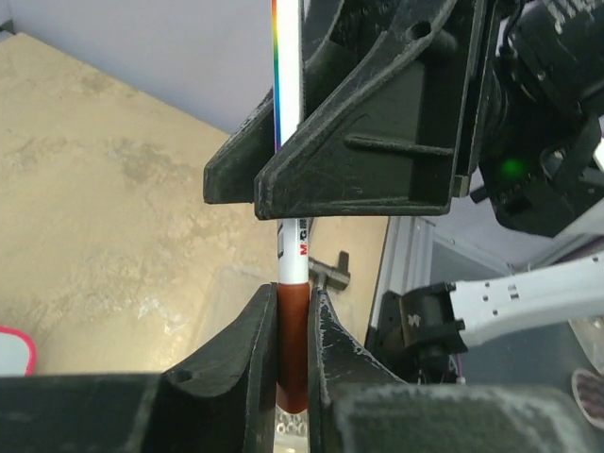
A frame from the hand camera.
> Depth reading at the cap seen at column 293, row 349? Roughly is fine.
About 0.13m.
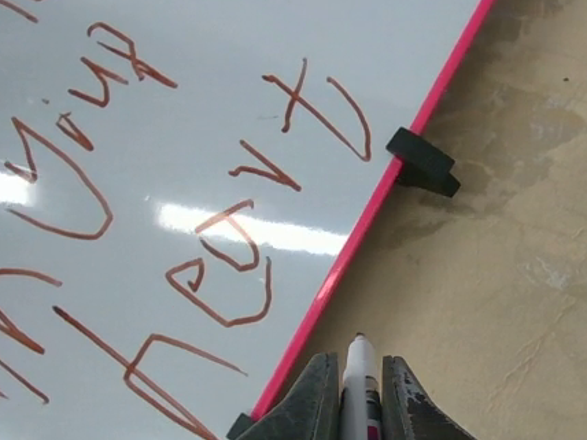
> Depth reading at the board seen at column 192, row 56? Roughly is fine.
About 0.32m.
